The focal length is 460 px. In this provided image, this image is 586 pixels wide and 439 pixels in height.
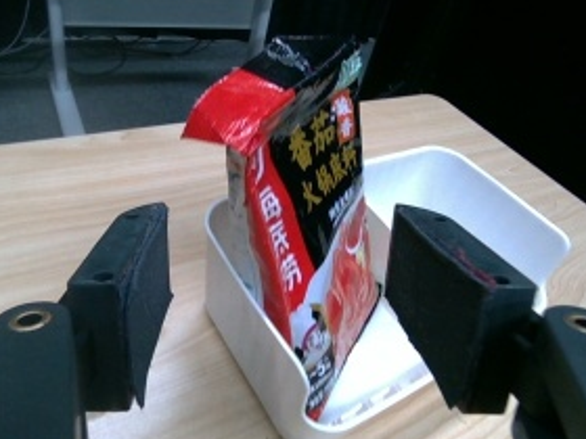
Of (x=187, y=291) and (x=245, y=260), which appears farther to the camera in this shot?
(x=187, y=291)

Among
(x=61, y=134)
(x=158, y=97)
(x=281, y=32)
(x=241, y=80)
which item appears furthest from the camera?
(x=281, y=32)

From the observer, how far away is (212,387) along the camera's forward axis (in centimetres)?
28.7

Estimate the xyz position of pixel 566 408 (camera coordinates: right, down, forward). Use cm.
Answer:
(3.3, 2.3, 6.0)

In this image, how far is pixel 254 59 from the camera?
0.227 m

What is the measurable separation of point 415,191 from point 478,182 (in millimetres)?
50

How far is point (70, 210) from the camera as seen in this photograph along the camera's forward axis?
14.04 inches

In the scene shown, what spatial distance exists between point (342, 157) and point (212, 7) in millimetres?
1578

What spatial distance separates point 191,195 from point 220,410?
0.198m

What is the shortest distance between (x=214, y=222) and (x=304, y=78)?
0.319ft

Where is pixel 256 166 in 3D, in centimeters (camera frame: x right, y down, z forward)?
(-1.8, -2.6, 22.1)

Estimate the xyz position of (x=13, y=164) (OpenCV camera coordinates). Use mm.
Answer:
(-249, -50, 377)

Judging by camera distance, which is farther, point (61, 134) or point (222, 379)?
point (61, 134)

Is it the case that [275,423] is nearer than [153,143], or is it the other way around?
[275,423]

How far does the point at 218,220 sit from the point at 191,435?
0.128m

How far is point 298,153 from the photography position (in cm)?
25.7

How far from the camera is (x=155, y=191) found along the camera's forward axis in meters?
0.400

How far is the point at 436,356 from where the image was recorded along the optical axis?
88 mm

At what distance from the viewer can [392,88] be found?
5.145 feet

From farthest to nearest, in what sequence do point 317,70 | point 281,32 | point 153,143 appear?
point 281,32, point 153,143, point 317,70

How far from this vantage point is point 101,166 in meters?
0.404

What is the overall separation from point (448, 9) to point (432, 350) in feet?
4.690

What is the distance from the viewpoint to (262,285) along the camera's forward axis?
227 millimetres
